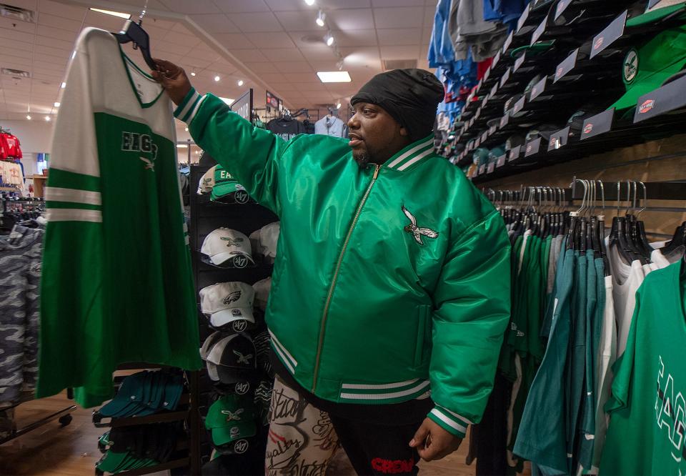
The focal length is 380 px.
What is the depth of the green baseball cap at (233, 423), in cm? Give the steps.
Opposite edges: (226, 394), (226, 444)
Physical size ≈ 25.4 cm
Apparent size = 444 - 394 = 50 px
Depth = focal length · physical size / apparent size = 380 · 25.4 / 50 = 193.0 cm
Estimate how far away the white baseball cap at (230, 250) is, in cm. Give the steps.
Opposite edges: (200, 249), (251, 249)
Physical size ≈ 25.0 cm
Apparent size = 251 - 200 = 51 px
Depth = focal length · physical size / apparent size = 380 · 25.0 / 51 = 186.3 cm
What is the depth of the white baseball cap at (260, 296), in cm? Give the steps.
Opposite edges: (269, 277), (262, 310)
Physical size ≈ 18.3 cm
Apparent size = √((269 - 262)² + (310 - 277)²) = 34 px
Depth = focal length · physical size / apparent size = 380 · 18.3 / 34 = 204.5 cm
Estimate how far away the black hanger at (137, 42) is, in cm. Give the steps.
Opposite edges: (122, 29), (156, 69)
Physical size ≈ 14.3 cm
Apparent size = √((156 - 122)² + (69 - 29)²) = 52 px
Depth = focal length · physical size / apparent size = 380 · 14.3 / 52 = 104.5 cm
